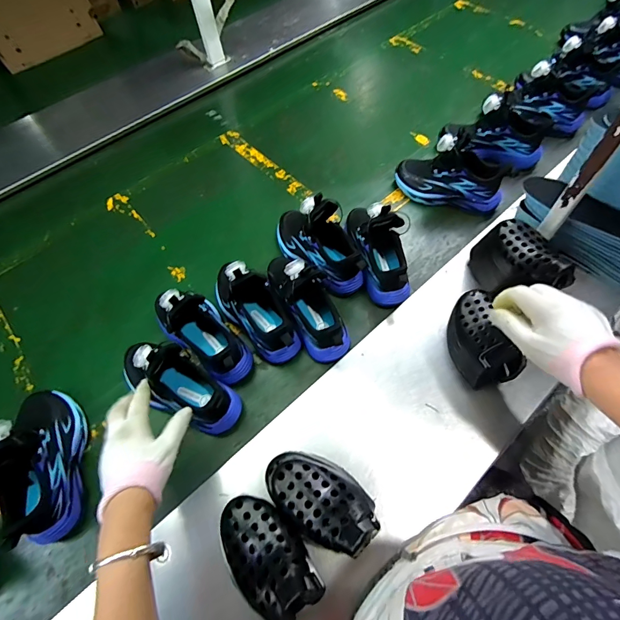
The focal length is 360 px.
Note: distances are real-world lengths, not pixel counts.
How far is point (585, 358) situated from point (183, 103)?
105.8 centimetres

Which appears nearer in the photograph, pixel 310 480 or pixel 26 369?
pixel 310 480

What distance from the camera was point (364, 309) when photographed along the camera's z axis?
24.12 inches

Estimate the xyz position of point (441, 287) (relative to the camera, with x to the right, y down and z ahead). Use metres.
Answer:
(0.218, -0.037, 0.602)

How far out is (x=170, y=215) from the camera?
74.9 centimetres

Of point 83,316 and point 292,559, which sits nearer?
point 292,559

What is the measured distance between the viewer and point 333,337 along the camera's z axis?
0.499 m

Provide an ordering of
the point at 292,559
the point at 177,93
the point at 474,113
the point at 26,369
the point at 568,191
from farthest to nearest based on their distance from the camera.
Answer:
the point at 177,93
the point at 474,113
the point at 26,369
the point at 568,191
the point at 292,559

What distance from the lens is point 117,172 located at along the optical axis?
0.827 metres

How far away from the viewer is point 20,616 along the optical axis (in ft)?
1.401

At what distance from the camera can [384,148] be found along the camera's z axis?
2.702ft

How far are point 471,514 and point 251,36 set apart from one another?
50.86 inches

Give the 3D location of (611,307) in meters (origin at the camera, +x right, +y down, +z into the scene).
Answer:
(0.490, -0.004, 0.591)

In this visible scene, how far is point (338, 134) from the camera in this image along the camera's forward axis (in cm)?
85.8

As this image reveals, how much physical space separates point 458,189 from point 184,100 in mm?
768

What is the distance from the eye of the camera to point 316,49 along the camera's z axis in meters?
1.019

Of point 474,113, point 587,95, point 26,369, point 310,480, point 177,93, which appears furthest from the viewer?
point 177,93

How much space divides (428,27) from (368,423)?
1167mm

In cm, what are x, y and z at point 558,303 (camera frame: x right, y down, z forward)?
(25.4, -0.6, 37.1)

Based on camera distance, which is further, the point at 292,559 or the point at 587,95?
the point at 587,95

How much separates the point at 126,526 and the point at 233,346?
0.242 metres

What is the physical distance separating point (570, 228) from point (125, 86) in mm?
2409

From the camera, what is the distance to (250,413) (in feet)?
1.783
